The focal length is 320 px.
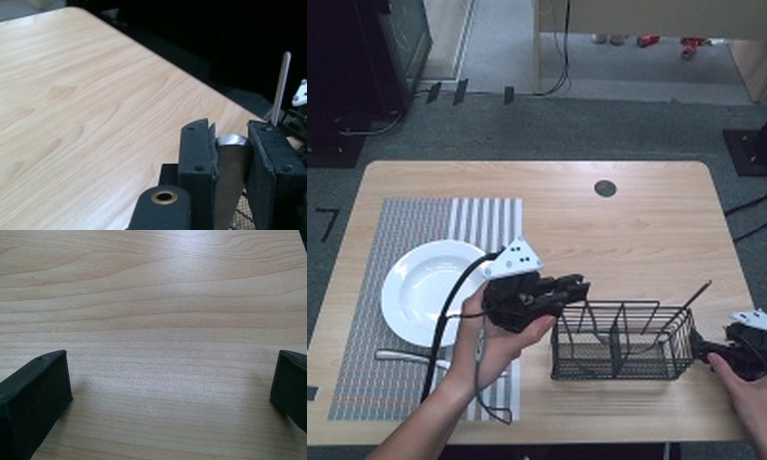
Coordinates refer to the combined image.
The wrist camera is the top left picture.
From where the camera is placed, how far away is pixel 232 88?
1.257m

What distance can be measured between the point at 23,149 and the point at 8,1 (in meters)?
1.876

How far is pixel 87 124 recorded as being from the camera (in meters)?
0.404

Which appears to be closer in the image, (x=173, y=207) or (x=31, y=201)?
(x=173, y=207)

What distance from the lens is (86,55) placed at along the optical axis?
1.692 ft

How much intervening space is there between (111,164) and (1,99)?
158mm

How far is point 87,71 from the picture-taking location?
48.7 centimetres

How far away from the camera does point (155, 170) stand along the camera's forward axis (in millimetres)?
370

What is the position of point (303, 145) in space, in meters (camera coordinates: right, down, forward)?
(0.171, 0.034, 0.344)

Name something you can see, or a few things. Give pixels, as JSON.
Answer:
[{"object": "silver utensil", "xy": [227, 180]}]

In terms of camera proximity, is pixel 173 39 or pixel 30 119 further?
pixel 173 39

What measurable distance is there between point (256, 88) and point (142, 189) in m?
0.949

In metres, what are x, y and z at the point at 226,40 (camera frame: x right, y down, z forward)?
(0.282, -0.285, 1.214)

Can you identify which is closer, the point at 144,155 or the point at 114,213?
the point at 114,213

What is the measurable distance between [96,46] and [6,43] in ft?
0.414

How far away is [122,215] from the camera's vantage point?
1.044 feet

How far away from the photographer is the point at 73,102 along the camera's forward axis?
1.411 feet

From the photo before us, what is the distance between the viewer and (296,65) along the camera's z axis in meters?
1.047
